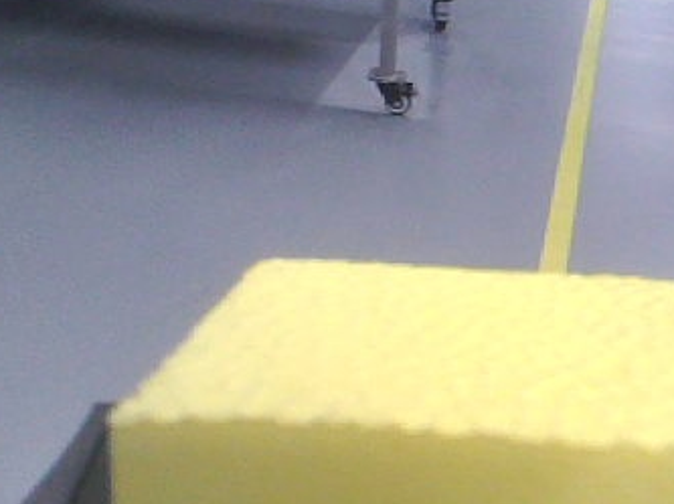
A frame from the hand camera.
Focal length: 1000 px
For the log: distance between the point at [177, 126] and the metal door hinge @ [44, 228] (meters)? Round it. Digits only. Not in view.
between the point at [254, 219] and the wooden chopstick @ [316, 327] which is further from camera Not in this picture.
